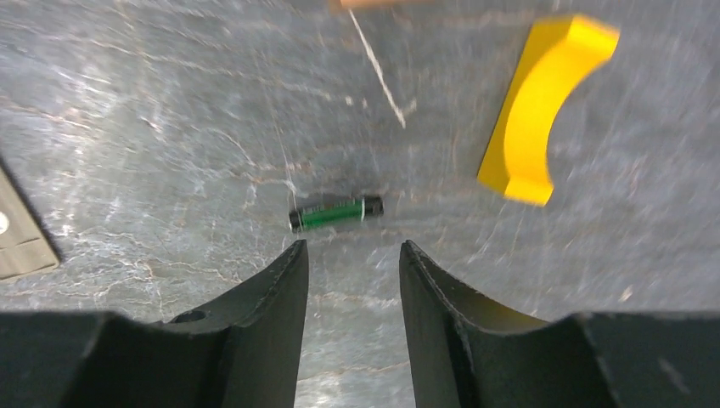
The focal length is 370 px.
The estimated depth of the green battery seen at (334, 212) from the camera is 168 mm.
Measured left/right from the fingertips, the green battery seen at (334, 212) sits 9 mm left.
